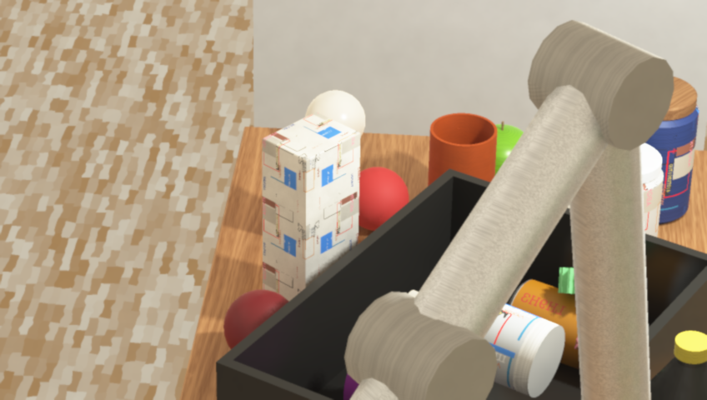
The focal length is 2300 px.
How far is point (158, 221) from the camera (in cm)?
396.4
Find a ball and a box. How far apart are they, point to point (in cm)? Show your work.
Ball: at (379, 196), depth ~ 236.6 cm
Box: at (308, 201), depth ~ 217.1 cm
Difference in the image plane ~ 6.9 cm
Depth difference = 236.6 - 217.1 = 19.5 cm
Distance = sqrt(difference in the image plane**2 + depth difference**2) = sqrt(6.9**2 + 19.5**2) = 20.7 cm
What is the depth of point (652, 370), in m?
2.061
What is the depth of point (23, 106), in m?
4.304
